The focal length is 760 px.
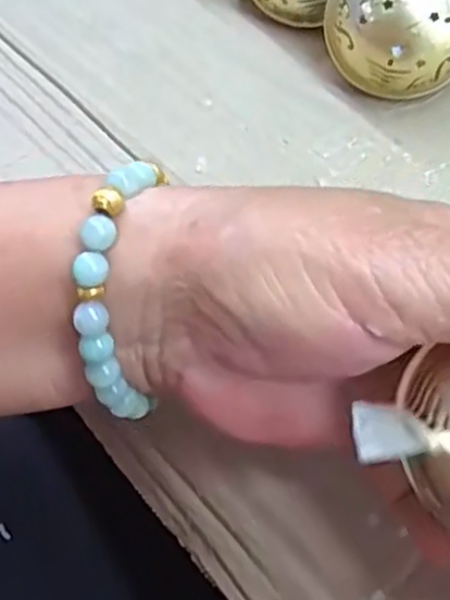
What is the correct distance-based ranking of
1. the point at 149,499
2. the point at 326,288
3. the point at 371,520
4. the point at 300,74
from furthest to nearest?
the point at 300,74 → the point at 149,499 → the point at 371,520 → the point at 326,288

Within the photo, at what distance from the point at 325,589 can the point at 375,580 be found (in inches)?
0.60

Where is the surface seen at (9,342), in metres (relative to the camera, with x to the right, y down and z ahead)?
(-0.060, 0.012, 0.211)

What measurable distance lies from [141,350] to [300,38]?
7.73 inches

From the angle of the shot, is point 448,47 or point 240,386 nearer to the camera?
point 240,386

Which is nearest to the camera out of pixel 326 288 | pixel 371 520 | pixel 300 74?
pixel 326 288

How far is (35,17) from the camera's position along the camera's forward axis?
33.3 cm

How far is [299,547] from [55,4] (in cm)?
25.6

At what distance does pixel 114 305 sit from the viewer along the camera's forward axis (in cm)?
19.4

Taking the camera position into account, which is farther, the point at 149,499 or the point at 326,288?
the point at 149,499

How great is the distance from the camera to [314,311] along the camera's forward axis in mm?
166

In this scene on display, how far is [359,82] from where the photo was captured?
1.027ft

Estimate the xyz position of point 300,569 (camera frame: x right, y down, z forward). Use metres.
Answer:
(0.023, 0.081, 0.238)

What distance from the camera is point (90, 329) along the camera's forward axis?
19.4 cm

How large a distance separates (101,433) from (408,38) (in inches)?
7.46

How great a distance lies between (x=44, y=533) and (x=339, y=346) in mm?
223

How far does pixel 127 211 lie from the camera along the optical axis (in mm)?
193

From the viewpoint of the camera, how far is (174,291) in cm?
18.6

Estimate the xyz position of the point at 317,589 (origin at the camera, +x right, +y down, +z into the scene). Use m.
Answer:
(0.028, 0.086, 0.235)

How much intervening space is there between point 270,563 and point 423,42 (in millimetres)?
196

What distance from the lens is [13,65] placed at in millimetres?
317

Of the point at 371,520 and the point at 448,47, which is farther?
the point at 448,47

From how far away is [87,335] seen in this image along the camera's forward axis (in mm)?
195
